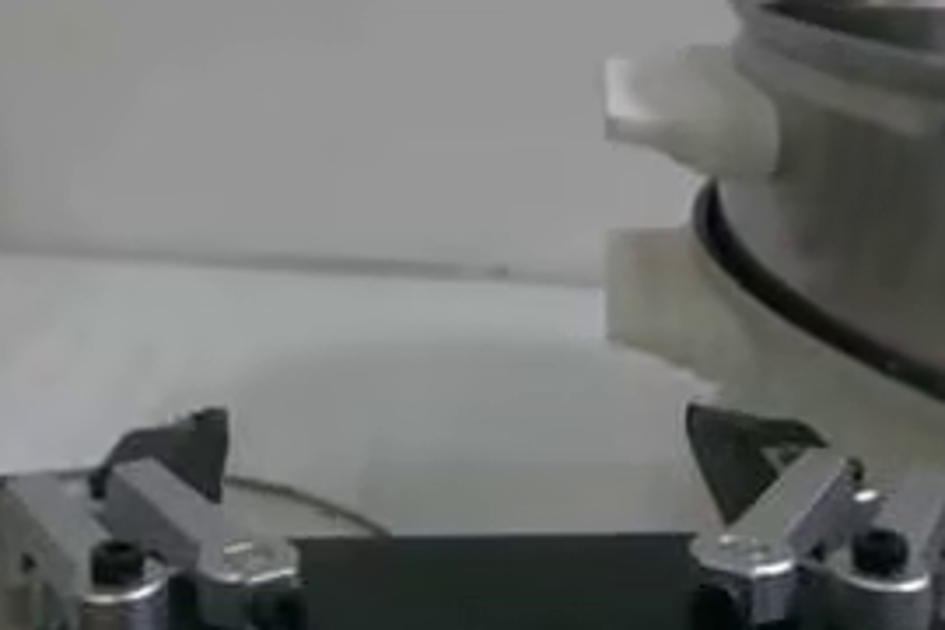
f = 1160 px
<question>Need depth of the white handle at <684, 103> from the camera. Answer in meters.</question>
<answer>0.315 m</answer>
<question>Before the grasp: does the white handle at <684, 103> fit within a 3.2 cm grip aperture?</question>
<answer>no</answer>
